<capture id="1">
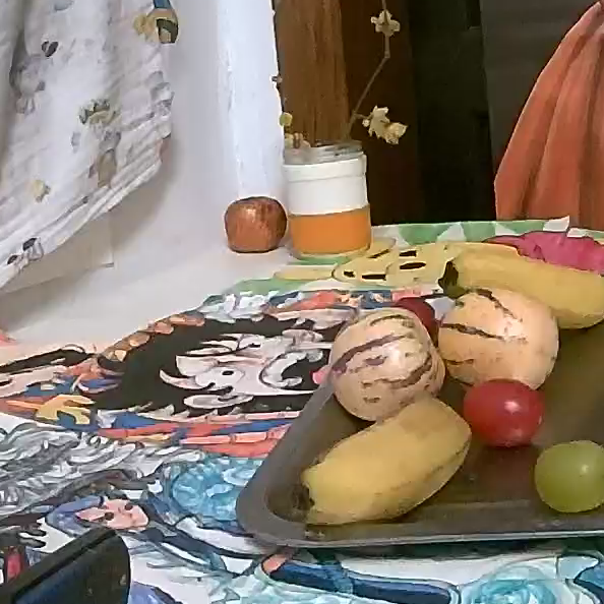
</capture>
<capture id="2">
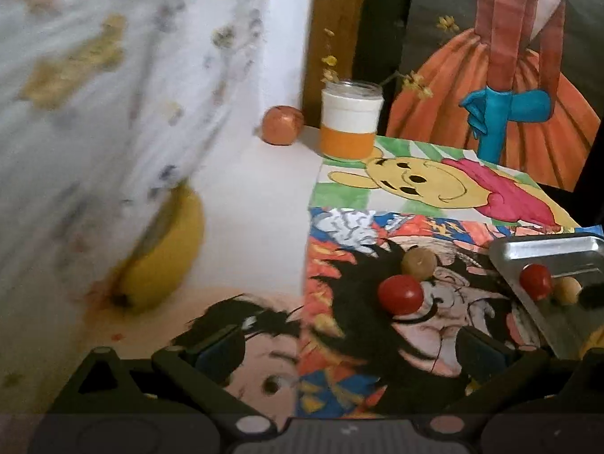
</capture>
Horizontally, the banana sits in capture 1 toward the right.
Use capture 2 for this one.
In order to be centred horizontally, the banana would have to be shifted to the right.
